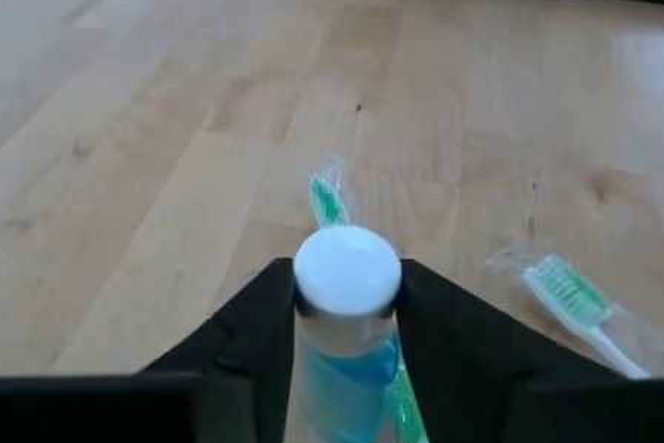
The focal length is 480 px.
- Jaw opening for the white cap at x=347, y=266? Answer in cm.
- I'd put it at 1.9cm.
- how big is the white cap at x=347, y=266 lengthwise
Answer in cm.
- It measures roughly 2.7cm.
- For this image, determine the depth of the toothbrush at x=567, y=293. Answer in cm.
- That's 19.3cm.
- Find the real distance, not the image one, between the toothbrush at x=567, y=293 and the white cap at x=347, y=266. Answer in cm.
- My estimate is 14.0cm.
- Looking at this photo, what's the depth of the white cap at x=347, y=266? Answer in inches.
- About 3.8in.
